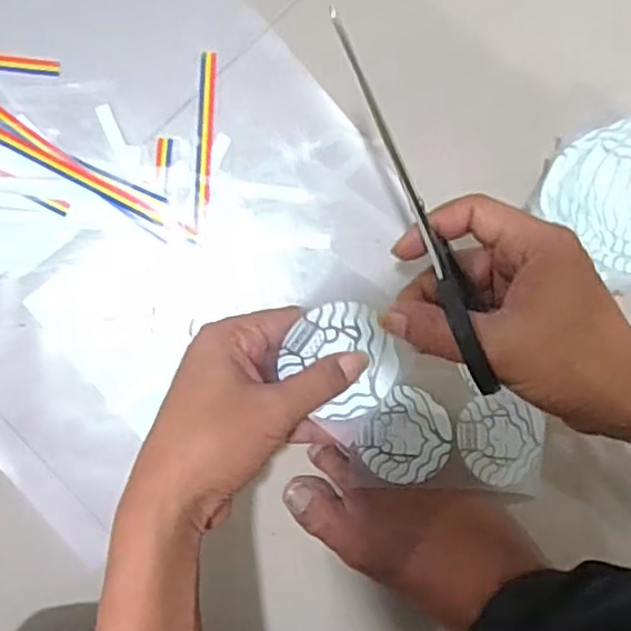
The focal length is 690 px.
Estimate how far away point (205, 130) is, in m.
0.490
